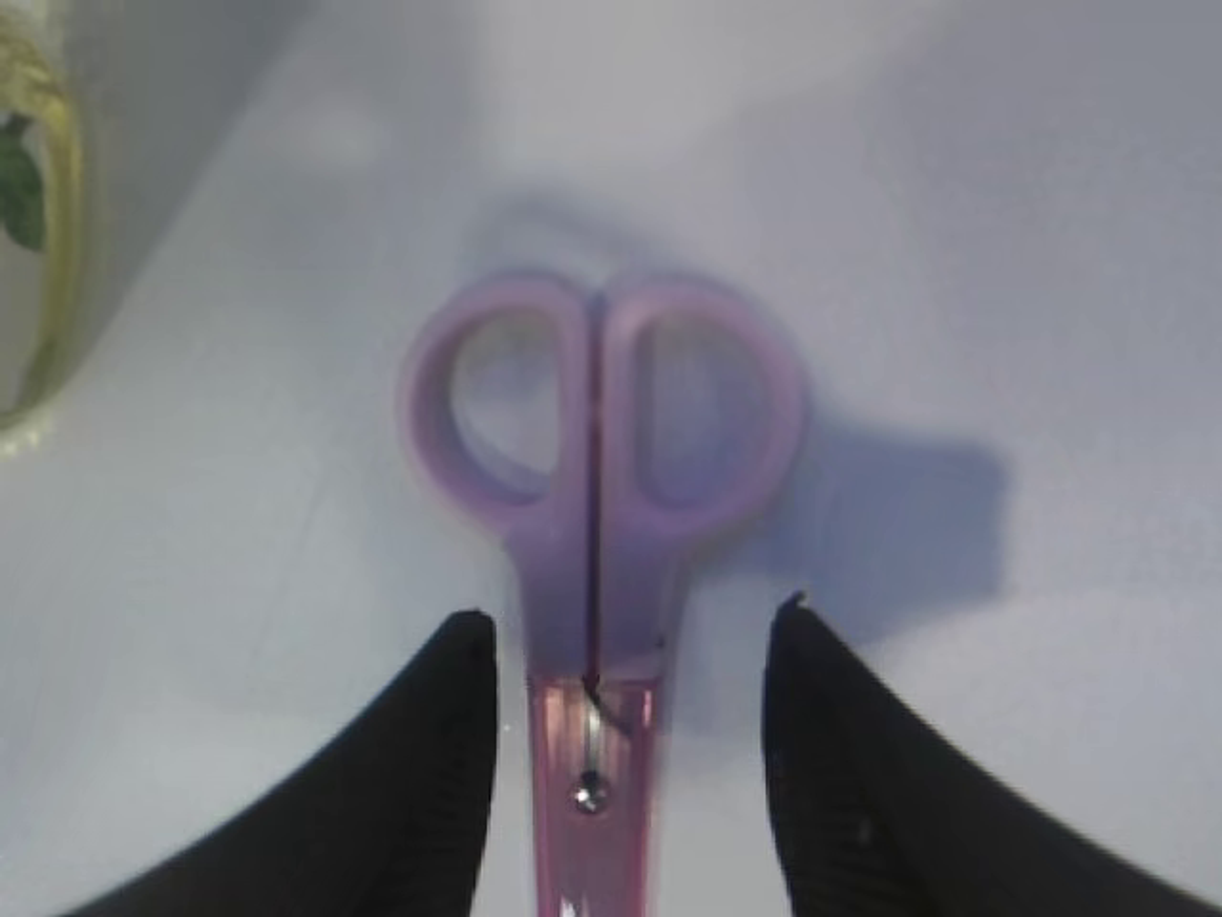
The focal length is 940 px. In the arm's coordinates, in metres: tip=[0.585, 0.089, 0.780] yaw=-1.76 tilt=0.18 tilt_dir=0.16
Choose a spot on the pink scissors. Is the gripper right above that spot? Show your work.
Pink scissors: at (598, 488)
Spot straight below the gripper: (633, 638)
Offset right in the image ~ -0.005 m
Offset up in the image ~ 0.021 m
Image right, in the arm's axes = (cos(yaw), sin(yaw)) = (cos(-1.76), sin(-1.76)) = (-0.188, -0.982)
Image up, in the arm's axes = (-sin(yaw), cos(yaw)) = (0.982, -0.188)
Move = offset right * image right + offset up * image up = -0.005 * (-0.188, -0.982) + 0.021 * (0.982, -0.188) = (0.022, 0.001) m
Target = tip + move = (0.585, 0.089) + (0.022, 0.001) = (0.607, 0.090) m
Length of the move = sqrt(0.022**2 + 0.001**2) = 0.022 m
Lined up (within 0.02 m)? 0.022 >= 0.02, so no
